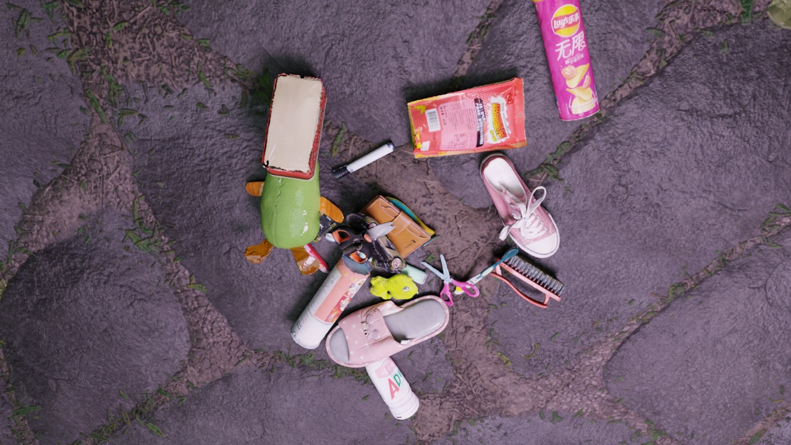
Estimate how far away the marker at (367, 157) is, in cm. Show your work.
Opposite edges: (333, 176), (393, 145)
Real size parallel to the image plane ≈ 12.7 cm
Size in pixels = √((393 − 333)² + (176 − 145)²) = 68 px
Focal length ≈ 570 px
Depth = focal length × real size / size in pixels = 570 × 12.7 / 68 = 106.5 cm
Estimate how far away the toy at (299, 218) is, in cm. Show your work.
Opposite edges: (317, 163), (317, 271)
Real size parallel to the image plane ≈ 20.2 cm
Size in pixels = 271 − 163 = 108 px
Depth = focal length × real size / size in pixels = 570 × 20.2 / 108 = 106.6 cm
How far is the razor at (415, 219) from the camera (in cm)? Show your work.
Opposite edges: (386, 196), (425, 246)
Real size parallel to the image plane ≈ 12.3 cm
Size in pixels = √((425 − 386)² + (246 − 196)²) = 63 px
Depth = focal length × real size / size in pixels = 570 × 12.3 / 63 = 111.3 cm
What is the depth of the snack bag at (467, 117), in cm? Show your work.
Opposite edges: (410, 127), (524, 112)
Real size parallel to the image plane ≈ 20.5 cm
Size in pixels = √((524 − 410)² + (127 − 112)²) = 115 px
Depth = focal length × real size / size in pixels = 570 × 20.5 / 115 = 101.6 cm
